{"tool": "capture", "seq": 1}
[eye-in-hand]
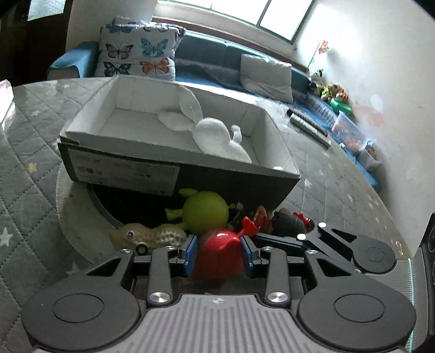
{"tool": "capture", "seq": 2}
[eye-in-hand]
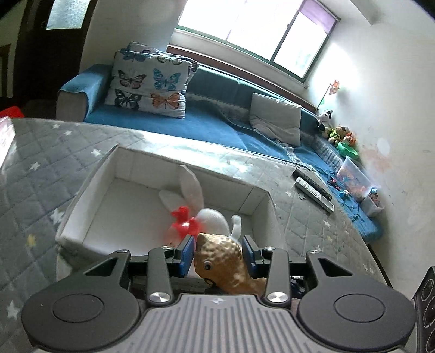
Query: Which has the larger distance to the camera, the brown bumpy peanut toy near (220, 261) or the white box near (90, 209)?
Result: the white box
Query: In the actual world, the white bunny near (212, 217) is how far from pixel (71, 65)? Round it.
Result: 206 cm
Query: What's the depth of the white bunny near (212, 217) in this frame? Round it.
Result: 28 cm
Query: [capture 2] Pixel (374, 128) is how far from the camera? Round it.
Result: 163 cm
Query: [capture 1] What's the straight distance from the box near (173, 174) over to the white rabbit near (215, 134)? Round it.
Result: 11 cm
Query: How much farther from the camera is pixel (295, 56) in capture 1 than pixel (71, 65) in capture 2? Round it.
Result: 113 cm
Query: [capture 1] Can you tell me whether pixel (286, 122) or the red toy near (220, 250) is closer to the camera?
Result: the red toy near (220, 250)
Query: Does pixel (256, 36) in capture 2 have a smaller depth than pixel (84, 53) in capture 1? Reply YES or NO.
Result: NO
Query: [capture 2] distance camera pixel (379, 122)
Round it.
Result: 156 cm
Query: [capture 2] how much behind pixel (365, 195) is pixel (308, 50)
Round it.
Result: 73 cm
